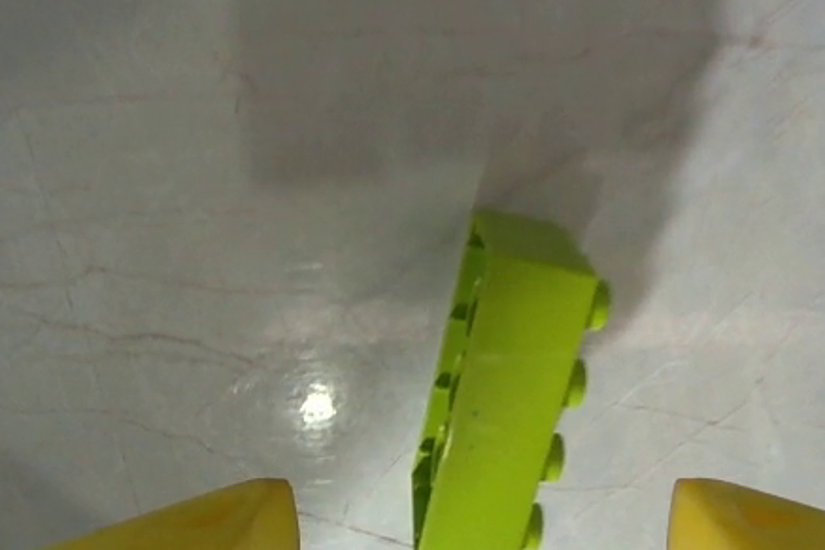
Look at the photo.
**How far ahead of your fingertips is the loose lime-green lego at pixel x=495, y=407, counting only the way the gripper faces (m)? Number only.**
0.035

**Where is the loose lime-green lego at pixel x=495, y=407 left-right relative to the gripper fingers, and how far (m)? Number only. Use signs: + is right.**
0.003

